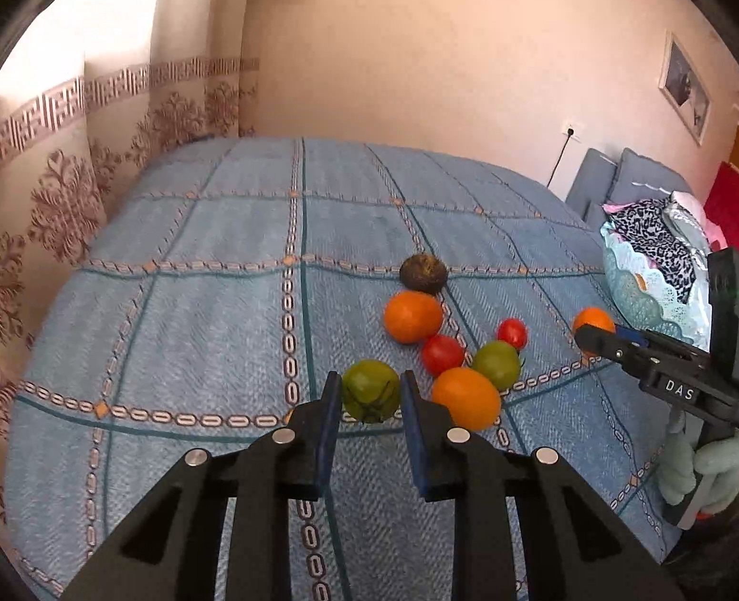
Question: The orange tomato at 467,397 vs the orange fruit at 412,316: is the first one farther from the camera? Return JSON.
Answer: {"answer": false}

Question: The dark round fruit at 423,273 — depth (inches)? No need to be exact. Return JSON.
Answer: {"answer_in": 9}

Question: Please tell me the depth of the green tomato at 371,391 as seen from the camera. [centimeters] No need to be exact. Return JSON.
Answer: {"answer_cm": 11}

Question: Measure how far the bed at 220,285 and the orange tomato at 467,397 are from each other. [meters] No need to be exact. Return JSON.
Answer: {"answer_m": 0.19}

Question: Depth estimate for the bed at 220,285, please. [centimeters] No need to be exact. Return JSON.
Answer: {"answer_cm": 20}

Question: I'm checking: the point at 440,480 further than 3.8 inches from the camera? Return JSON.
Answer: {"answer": false}

